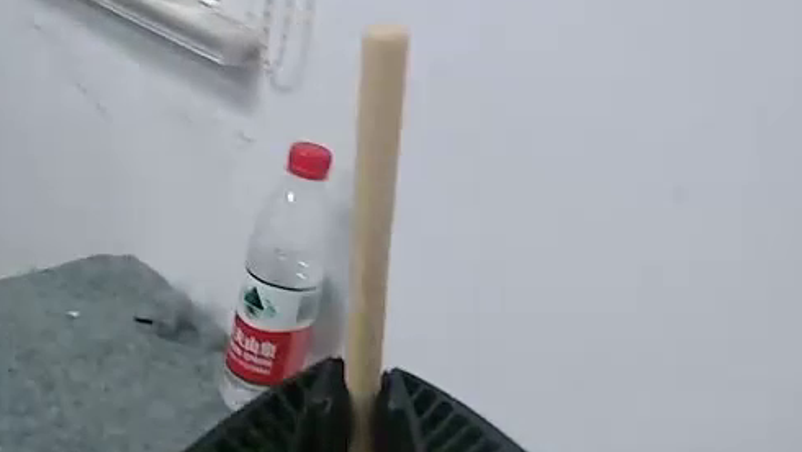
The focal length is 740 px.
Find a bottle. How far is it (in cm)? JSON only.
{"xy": [267, 348], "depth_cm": 59.8}
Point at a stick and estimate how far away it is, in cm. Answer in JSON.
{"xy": [362, 377], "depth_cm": 12.6}
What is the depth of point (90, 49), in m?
0.807
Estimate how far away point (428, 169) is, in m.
0.578
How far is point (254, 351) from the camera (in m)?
0.600
